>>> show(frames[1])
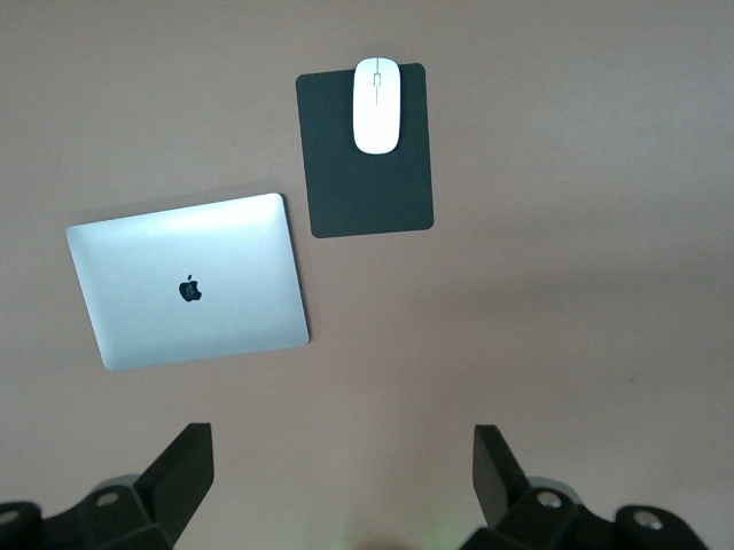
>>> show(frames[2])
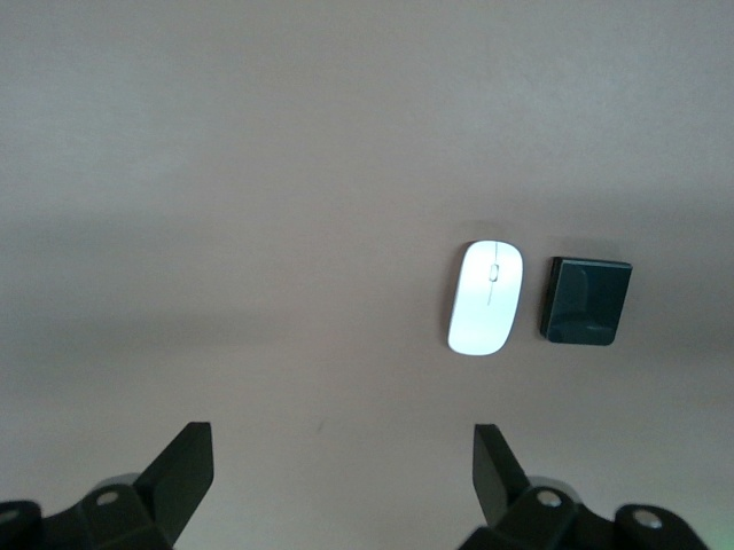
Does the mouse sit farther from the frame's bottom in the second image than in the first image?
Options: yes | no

no

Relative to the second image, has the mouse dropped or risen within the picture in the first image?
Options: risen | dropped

risen

